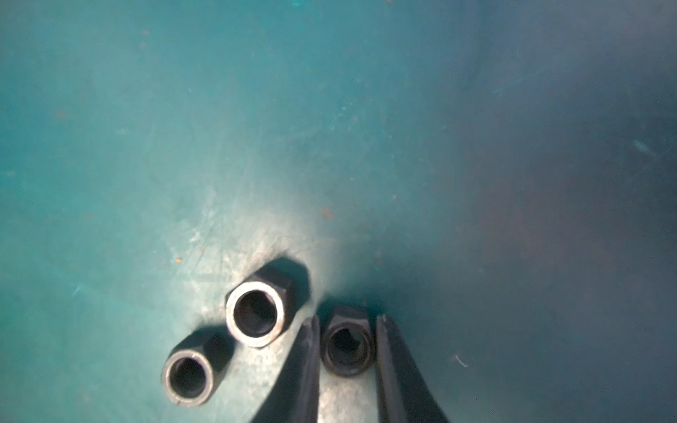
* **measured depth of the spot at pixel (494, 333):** 94 mm.
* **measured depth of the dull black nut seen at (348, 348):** 94 mm.
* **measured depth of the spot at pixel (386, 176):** 97 mm.
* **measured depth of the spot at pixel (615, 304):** 91 mm.
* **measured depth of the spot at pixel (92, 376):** 103 mm.
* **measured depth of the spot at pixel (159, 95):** 103 mm.
